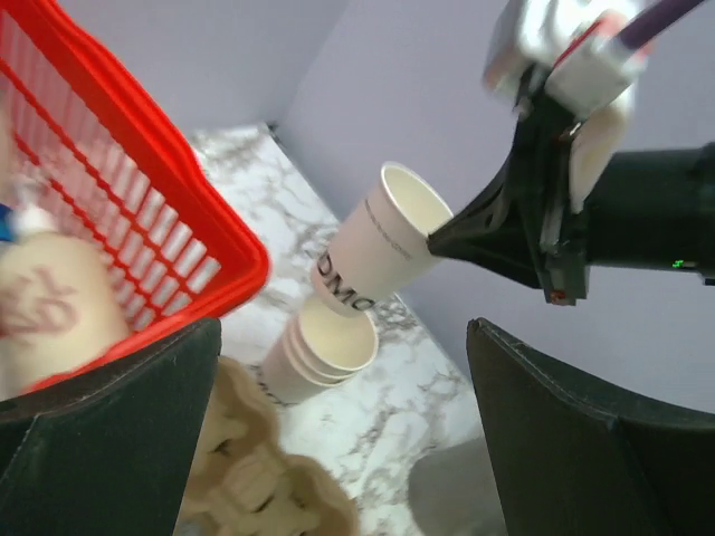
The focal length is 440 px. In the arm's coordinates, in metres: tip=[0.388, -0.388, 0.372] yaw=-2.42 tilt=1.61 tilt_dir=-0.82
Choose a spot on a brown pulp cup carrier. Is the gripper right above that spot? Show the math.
Brown pulp cup carrier: at (249, 488)
Where the gripper would land: (134, 530)
Error right in the picture ≈ 0.062 m
Error up in the picture ≈ 0.021 m
Picture right, in the arm's axes = (cos(yaw), sin(yaw)) = (cos(-2.42), sin(-2.42)) = (-0.751, -0.661)
Picture up, in the arm's axes = (-sin(yaw), cos(yaw)) = (0.661, -0.751)
Move = error right * picture right + error up * picture up = 0.062 * (-0.751, -0.661) + 0.021 * (0.661, -0.751) = (-0.033, -0.057) m
New position = tip + move = (0.388, -0.388) + (-0.033, -0.057) = (0.355, -0.445) m
Length of the move = sqrt((-0.033)^2 + (-0.057)^2) = 0.066 m
Lined up (within 0.02 m)? 0.066 >= 0.02, so no
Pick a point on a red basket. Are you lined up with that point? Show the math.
Red basket: at (130, 190)
Where the gripper would land: (134, 530)
Error right in the picture ≈ -0.101 m
Error up in the picture ≈ 0.180 m
Picture right, in the arm's axes = (cos(yaw), sin(yaw)) = (cos(-2.42), sin(-2.42)) = (-0.751, -0.661)
Picture up, in the arm's axes = (-sin(yaw), cos(yaw)) = (0.661, -0.751)
Move = error right * picture right + error up * picture up = -0.101 * (-0.751, -0.661) + 0.180 * (0.661, -0.751) = (0.195, -0.068) m
New position = tip + move = (0.388, -0.388) + (0.195, -0.068) = (0.583, -0.456) m
Length of the move = sqrt(0.195^2 + (-0.068)^2) = 0.207 m
Lined up (within 0.02 m)? 0.207 >= 0.02, so no
